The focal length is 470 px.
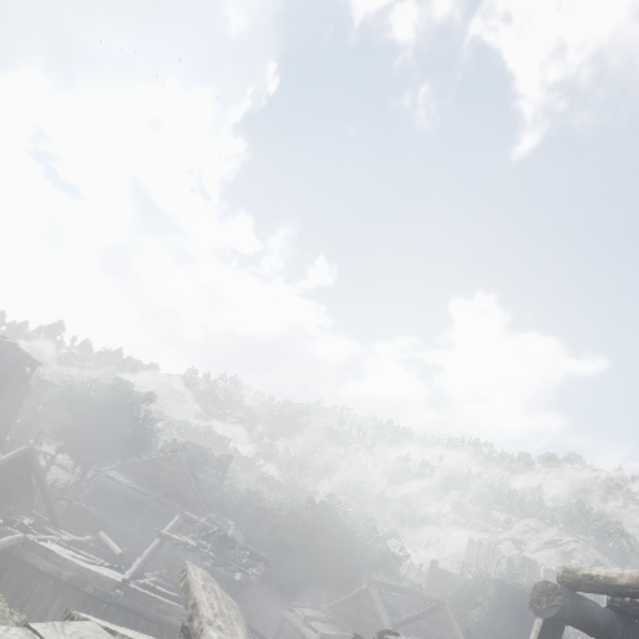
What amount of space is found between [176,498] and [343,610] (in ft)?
55.5

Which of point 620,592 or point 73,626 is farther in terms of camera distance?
point 620,592

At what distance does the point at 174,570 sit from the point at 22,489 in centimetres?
969

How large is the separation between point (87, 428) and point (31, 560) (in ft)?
102

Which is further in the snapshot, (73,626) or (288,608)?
(288,608)

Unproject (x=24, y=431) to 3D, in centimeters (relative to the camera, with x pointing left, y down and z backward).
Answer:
(4970, 1902, -7759)

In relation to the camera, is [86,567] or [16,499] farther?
[16,499]

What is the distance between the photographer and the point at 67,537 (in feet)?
76.1

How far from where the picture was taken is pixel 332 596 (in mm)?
38432

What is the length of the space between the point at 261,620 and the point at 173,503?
536 inches

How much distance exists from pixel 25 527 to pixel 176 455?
19.2m

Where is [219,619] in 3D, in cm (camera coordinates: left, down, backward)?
(76, 224, -349)

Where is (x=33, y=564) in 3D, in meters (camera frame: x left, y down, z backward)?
(11.47, 9.83, -18.47)

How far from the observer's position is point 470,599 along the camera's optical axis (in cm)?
4407

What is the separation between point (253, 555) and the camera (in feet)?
76.3

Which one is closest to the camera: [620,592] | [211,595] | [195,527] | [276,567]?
[211,595]

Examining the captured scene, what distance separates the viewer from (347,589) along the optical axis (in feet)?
127

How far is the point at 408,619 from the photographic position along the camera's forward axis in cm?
2884

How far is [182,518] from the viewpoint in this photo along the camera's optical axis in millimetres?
23988

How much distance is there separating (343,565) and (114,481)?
1995 cm

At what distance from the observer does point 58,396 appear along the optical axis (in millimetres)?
45305

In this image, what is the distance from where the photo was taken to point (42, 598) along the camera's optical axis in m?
18.1

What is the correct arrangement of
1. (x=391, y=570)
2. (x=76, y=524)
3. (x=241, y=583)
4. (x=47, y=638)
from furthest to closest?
(x=391, y=570)
(x=76, y=524)
(x=241, y=583)
(x=47, y=638)
